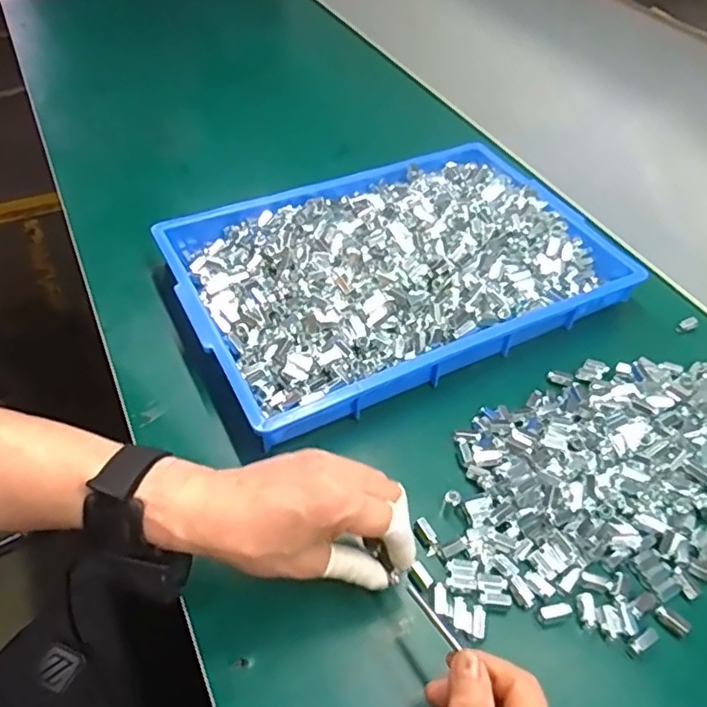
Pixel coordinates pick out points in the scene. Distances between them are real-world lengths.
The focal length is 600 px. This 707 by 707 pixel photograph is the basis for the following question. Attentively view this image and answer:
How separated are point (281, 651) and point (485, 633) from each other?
0.136 meters

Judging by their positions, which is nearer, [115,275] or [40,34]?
[115,275]

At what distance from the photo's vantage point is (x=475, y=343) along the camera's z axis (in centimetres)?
52.6

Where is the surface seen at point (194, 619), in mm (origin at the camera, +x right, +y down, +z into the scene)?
(-104, 175, 392)

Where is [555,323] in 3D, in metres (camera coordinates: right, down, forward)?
(0.196, -0.029, 0.578)

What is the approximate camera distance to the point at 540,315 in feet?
1.807

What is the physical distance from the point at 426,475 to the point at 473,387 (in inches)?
3.90

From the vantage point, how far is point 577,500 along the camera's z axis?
1.468ft

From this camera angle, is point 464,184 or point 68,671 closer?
point 68,671

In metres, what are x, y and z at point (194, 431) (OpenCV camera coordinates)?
(-0.136, 0.066, 0.507)

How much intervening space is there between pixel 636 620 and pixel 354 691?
0.197 m

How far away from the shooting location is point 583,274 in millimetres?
616

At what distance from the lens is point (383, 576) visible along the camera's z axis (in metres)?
0.385

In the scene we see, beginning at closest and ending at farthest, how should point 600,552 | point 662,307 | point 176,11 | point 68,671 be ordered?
point 600,552 < point 68,671 < point 662,307 < point 176,11

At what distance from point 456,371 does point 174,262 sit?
295 mm

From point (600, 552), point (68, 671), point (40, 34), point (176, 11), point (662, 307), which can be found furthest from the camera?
point (176, 11)

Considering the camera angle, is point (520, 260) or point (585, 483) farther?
point (520, 260)

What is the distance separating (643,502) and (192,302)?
16.19 inches

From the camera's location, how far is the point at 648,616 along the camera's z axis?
1.341 feet

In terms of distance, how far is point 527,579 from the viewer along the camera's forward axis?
42.3 centimetres

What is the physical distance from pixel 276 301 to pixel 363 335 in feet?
0.284

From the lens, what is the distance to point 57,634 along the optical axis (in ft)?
1.817

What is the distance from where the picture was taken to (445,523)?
1.504 ft
